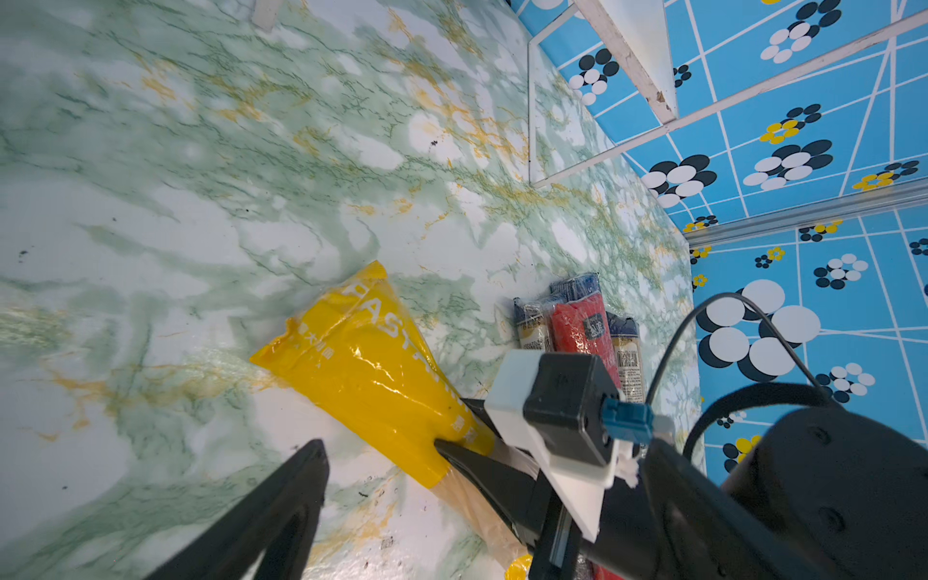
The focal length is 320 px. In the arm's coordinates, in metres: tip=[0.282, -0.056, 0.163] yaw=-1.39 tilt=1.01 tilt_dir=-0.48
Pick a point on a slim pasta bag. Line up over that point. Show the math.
Slim pasta bag: pixel (353, 355)
Going straight down, the gripper lands at: (308, 409)
Error right in the image ≈ 0.008 m
Error up in the image ≈ 0.029 m
Image right, in the arm's axes = (cos(yaw), sin(yaw)) = (cos(-1.39), sin(-1.39)) = (0.180, -0.984)
Image up, in the arm's axes = (-sin(yaw), cos(yaw)) = (0.984, 0.180)
Move = error right × image right + error up × image up = 0.008 × (0.180, -0.984) + 0.029 × (0.984, 0.180) = (0.030, -0.003) m
Target = tip + move = (0.282, -0.056) + (0.030, -0.003) = (0.312, -0.059) m
Distance to move = √(0.030² + (-0.003)²) = 0.030 m
Lined up already (within 0.02 m)? 0.030 ≥ 0.02, so no
